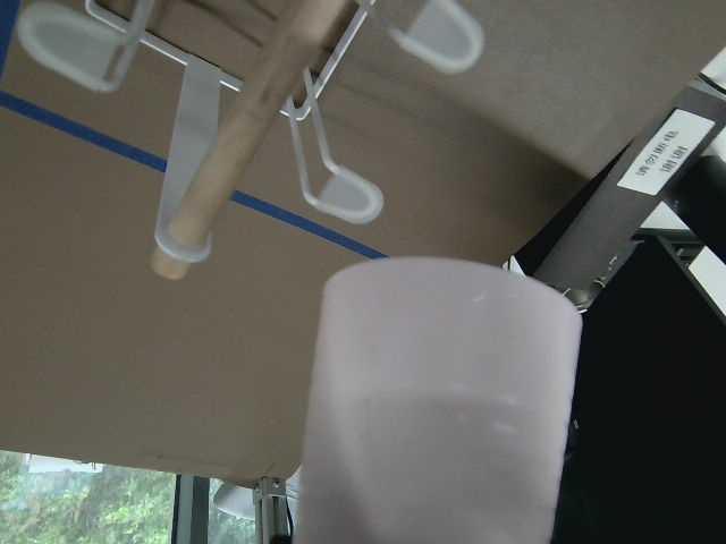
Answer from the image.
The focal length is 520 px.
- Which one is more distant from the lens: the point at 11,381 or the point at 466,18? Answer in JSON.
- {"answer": "point at 11,381"}
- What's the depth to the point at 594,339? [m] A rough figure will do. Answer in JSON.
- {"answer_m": 0.49}
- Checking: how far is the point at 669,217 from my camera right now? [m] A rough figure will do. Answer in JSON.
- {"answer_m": 0.62}
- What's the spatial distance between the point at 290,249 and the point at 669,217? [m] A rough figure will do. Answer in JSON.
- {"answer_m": 0.46}
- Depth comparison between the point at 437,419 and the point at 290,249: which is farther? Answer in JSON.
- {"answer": "point at 290,249"}
